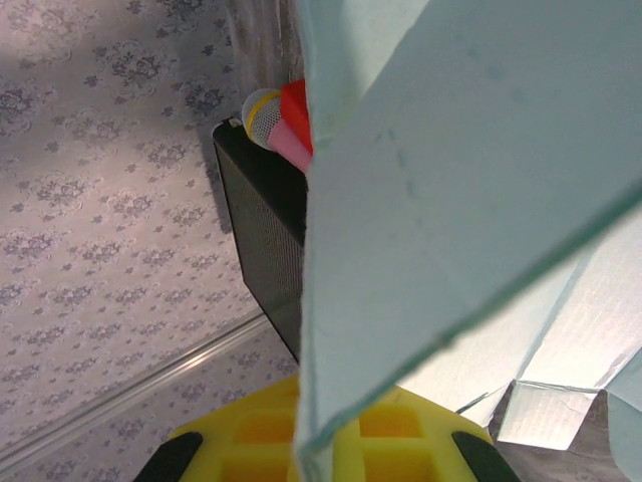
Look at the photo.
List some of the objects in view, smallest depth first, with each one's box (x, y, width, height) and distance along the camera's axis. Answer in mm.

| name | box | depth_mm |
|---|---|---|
| red object | [280, 79, 33, 75] | 300 |
| pink microphone | [242, 89, 70, 85] | 331 |
| black speaker | [213, 119, 94, 240] | 340 |

